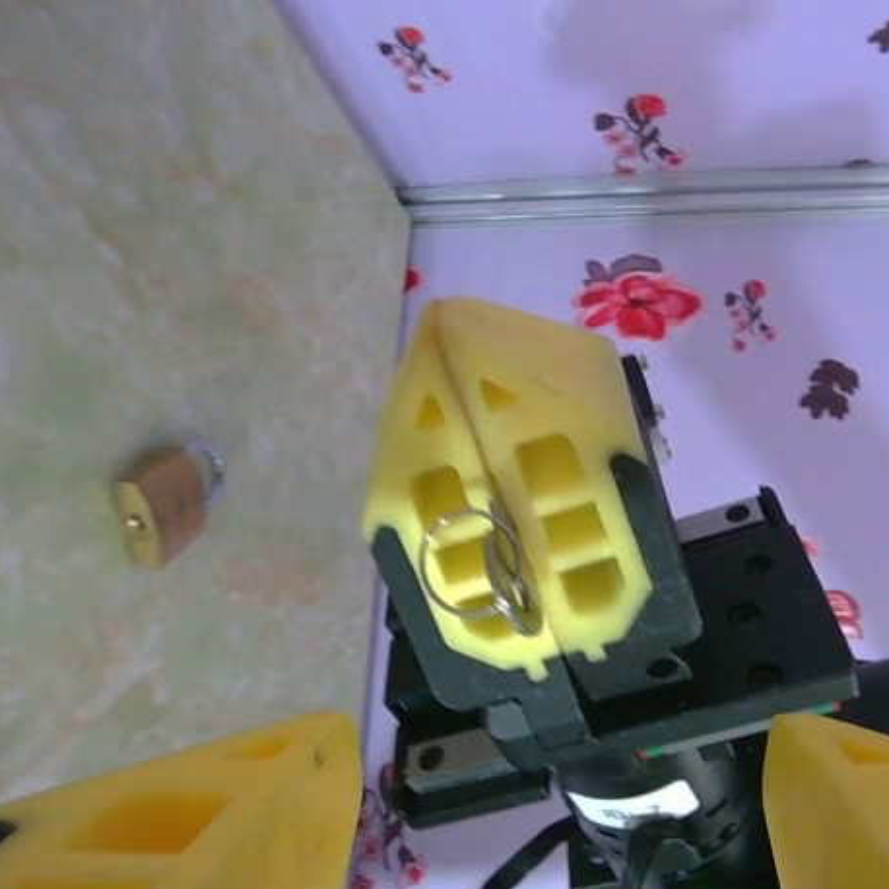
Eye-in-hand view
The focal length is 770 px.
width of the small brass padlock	4.9cm
